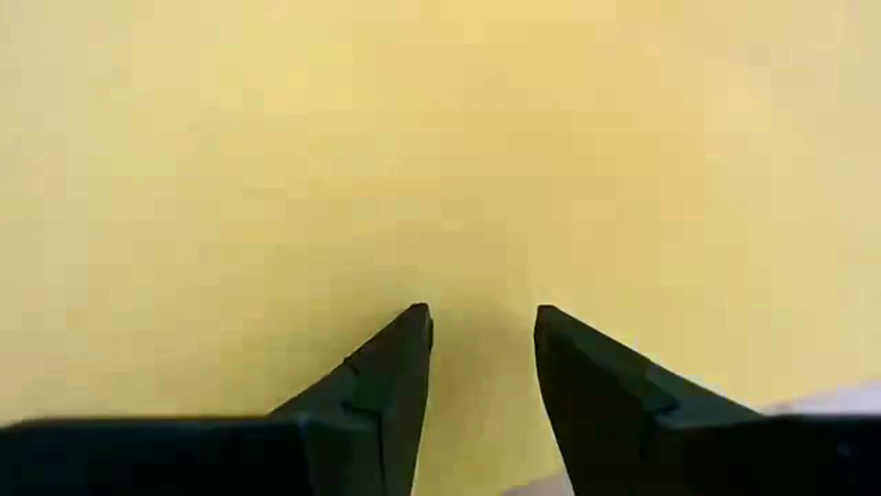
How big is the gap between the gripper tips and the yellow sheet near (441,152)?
0.046 m
